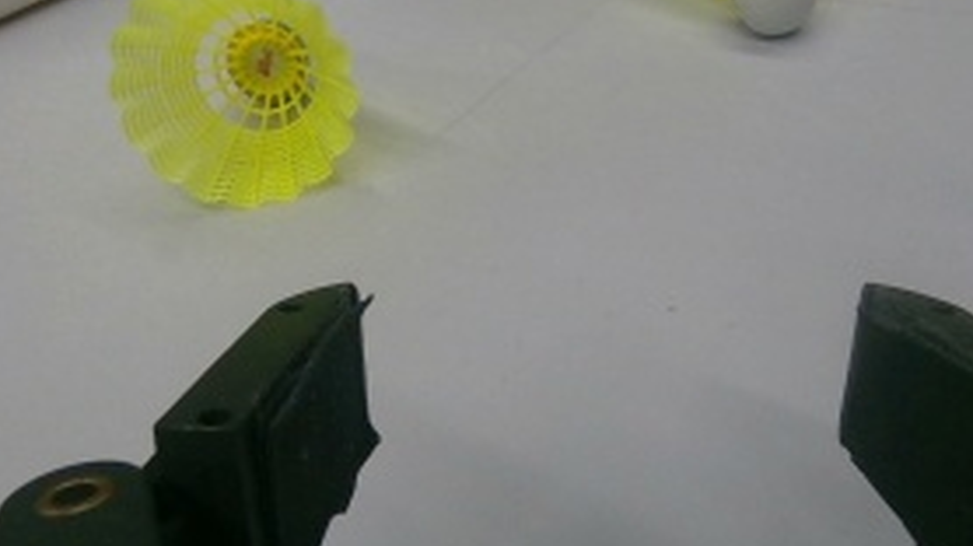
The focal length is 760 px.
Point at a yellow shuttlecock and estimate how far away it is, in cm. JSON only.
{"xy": [232, 92], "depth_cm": 24.3}
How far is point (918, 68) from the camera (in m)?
0.24
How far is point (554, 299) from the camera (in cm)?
18.0
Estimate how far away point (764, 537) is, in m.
0.13
